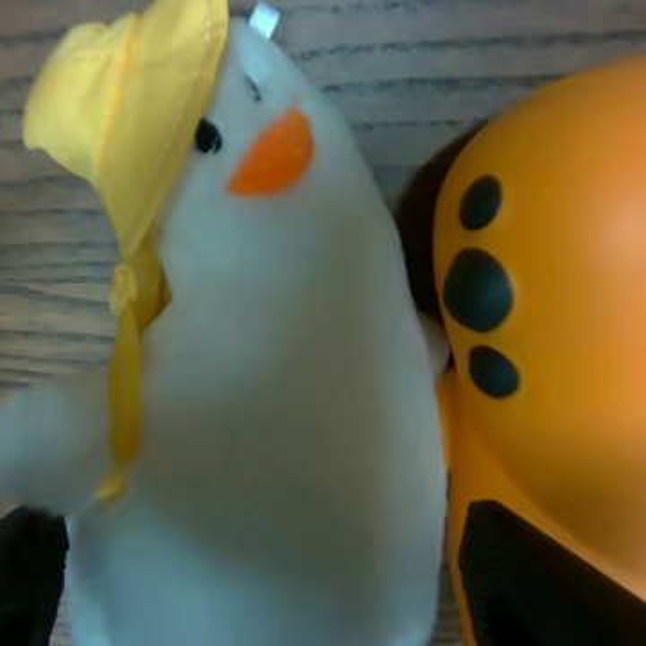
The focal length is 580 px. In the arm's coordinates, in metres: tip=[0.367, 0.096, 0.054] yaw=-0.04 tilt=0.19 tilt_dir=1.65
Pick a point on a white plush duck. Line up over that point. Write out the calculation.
White plush duck: pixel (255, 537)
Where the gripper would land: (251, 534)
Error right in the image ≈ 0.001 m
Error up in the image ≈ 0.001 m
Image right, in the arm's axes = (cos(yaw), sin(yaw)) = (cos(-0.04), sin(-0.04)) = (0.999, -0.040)
Image up, in the arm's axes = (-sin(yaw), cos(yaw)) = (0.040, 0.999)
Move = error right × image right + error up × image up = 0.001 × (0.999, -0.040) + 0.001 × (0.040, 0.999) = (0.001, 0.001) m
Goal = tip + move = (0.367, 0.096) + (0.001, 0.001) = (0.368, 0.097) m
Distance to move = √(0.001² + 0.001²) = 0.001 m
Lined up before the move (within 0.02 m)? 0.001 < 0.02, so yes
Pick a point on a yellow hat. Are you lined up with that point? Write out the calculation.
Yellow hat: pixel (124, 83)
Where the gripper would land: (251, 534)
Error right in the image ≈ -0.022 m
Error up in the image ≈ 0.072 m
Image right, in the arm's axes = (cos(yaw), sin(yaw)) = (cos(-0.04), sin(-0.04)) = (0.999, -0.040)
Image up, in the arm's axes = (-sin(yaw), cos(yaw)) = (0.040, 0.999)
Move = error right × image right + error up × image up = -0.022 × (0.999, -0.040) + 0.072 × (0.040, 0.999) = (-0.019, 0.073) m
Goal = tip + move = (0.367, 0.096) + (-0.019, 0.073) = (0.348, 0.169) m
Distance to move = √((-0.019)² + 0.073²) = 0.075 m
Lined up (within 0.02 m)? 0.075 ≥ 0.02, so no
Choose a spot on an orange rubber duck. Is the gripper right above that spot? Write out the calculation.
Orange rubber duck: pixel (636, 218)
Where the gripper would land: (251, 534)
Error right in the image ≈ 0.054 m
Error up in the image ≈ 0.052 m
Image right, in the arm's axes = (cos(yaw), sin(yaw)) = (cos(-0.04), sin(-0.04)) = (0.999, -0.040)
Image up, in the arm's axes = (-sin(yaw), cos(yaw)) = (0.040, 0.999)
Move = error right × image right + error up × image up = 0.054 × (0.999, -0.040) + 0.052 × (0.040, 0.999) = (0.056, 0.050) m
Goal = tip + move = (0.367, 0.096) + (0.056, 0.050) = (0.423, 0.146) m
Distance to move = √(0.056² + 0.050²) = 0.075 m
Lined up (within 0.02 m)? 0.075 ≥ 0.02, so no
